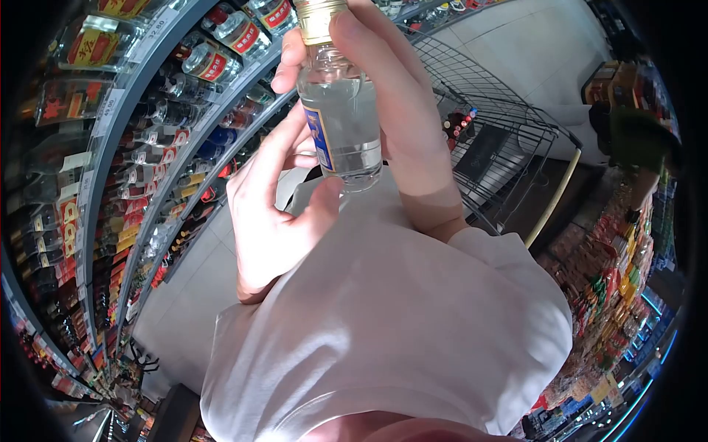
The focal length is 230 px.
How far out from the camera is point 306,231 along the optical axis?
0.543ft

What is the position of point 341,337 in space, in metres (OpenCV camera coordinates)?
(-0.002, 0.102, 0.185)

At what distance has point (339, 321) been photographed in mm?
199

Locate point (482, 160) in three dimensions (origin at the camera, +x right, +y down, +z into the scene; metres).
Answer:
(0.528, -0.244, 0.731)

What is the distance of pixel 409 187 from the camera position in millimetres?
256

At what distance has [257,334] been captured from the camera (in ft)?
0.74

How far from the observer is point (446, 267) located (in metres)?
0.22

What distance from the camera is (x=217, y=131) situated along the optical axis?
2.274ft

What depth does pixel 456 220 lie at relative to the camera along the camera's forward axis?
0.34m

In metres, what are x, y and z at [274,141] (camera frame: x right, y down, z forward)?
(-0.049, -0.056, 0.144)

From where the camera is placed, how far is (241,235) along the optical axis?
178 millimetres

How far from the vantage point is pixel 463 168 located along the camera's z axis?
2.633 feet
